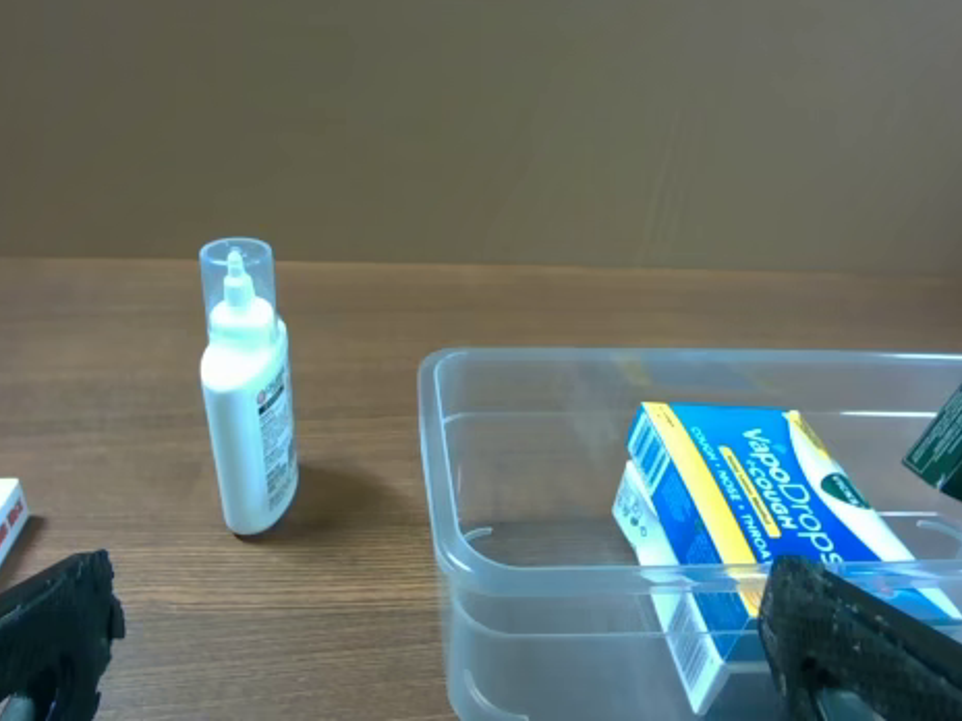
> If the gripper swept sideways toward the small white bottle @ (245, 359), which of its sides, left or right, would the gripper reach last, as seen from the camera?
Left
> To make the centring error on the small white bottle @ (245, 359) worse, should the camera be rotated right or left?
Right
